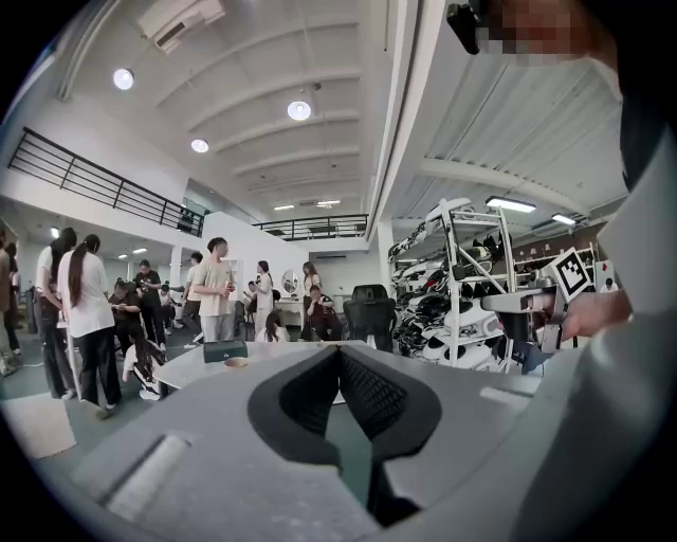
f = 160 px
pixel x=333, y=323 depth estimate - 2.56 m
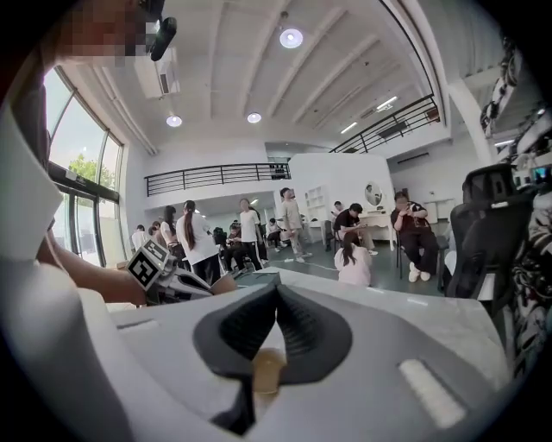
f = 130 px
pixel x=297, y=262 depth estimate - 3.04 m
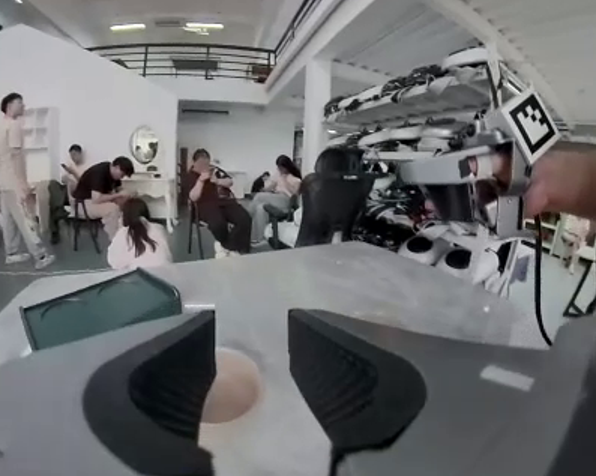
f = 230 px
pixel x=258, y=247 depth estimate - 2.70 m
